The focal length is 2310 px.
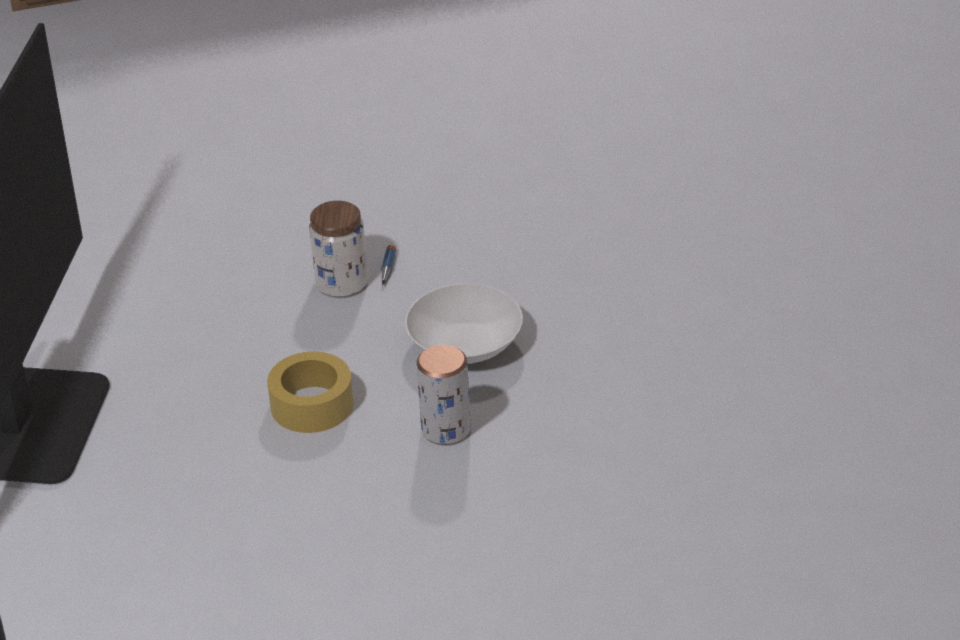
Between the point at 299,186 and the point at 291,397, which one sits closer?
the point at 291,397

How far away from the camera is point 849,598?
2.802 meters

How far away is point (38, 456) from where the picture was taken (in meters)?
3.046

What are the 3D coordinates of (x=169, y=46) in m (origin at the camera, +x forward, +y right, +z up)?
(3.850, -0.516, 0.455)

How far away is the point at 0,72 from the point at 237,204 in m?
0.577

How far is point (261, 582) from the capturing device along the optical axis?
2862 millimetres

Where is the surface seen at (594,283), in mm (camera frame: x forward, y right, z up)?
(3305, 164, 52)

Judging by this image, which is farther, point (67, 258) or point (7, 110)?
point (67, 258)

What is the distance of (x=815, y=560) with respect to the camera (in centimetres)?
285.5

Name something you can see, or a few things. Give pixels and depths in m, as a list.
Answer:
- can [443,394]: 2.989 m
- marker [388,262]: 3.338 m

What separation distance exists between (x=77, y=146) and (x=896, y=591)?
1.525 m

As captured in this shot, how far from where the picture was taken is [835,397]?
121.72 inches

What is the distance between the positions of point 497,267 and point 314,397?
1.361 feet

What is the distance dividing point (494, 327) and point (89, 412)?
0.568m

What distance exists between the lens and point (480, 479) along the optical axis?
2993 millimetres

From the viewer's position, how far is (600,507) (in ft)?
9.656

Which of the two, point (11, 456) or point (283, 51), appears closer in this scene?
point (11, 456)

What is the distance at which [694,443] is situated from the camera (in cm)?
303.1
